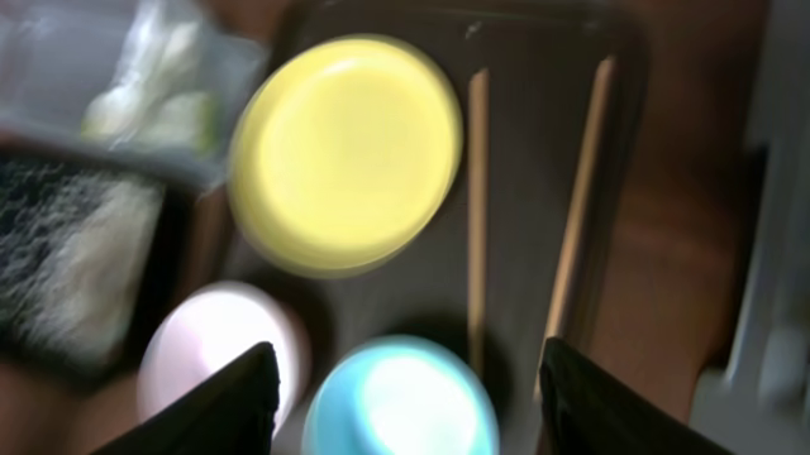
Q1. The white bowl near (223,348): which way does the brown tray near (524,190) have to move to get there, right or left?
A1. left

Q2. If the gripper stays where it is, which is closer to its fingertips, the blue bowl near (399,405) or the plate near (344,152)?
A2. the blue bowl

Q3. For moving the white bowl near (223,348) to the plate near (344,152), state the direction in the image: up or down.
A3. up

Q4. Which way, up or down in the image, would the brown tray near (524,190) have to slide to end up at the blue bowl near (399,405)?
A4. down

